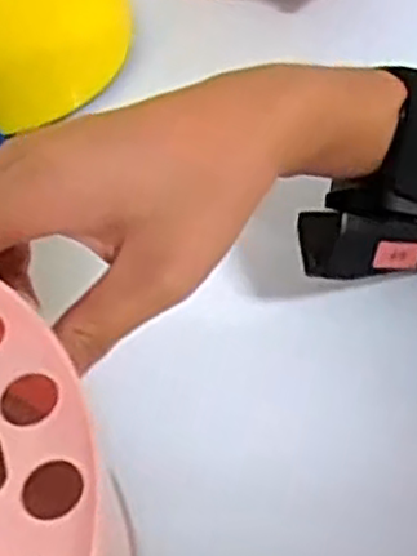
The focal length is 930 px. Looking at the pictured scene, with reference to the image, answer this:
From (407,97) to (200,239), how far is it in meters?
0.104

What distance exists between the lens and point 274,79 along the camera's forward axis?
35.8cm

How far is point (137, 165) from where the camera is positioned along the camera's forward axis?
31.5cm

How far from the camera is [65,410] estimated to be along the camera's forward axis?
0.240 metres

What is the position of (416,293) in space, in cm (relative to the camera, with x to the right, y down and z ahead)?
(9.6, 0.7, 42.7)

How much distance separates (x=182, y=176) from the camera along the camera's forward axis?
0.319 metres

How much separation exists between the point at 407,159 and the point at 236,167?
80mm

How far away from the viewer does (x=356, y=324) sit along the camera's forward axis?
42.6cm

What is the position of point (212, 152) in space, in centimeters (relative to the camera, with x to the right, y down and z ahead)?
(0.1, -4.4, 32.5)

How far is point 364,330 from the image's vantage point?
0.425m

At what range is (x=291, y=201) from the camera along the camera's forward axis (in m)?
0.441

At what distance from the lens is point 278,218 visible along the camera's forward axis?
446 mm

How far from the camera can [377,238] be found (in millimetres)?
385

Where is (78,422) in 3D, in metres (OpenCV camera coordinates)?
(-0.032, 0.035, 0.241)
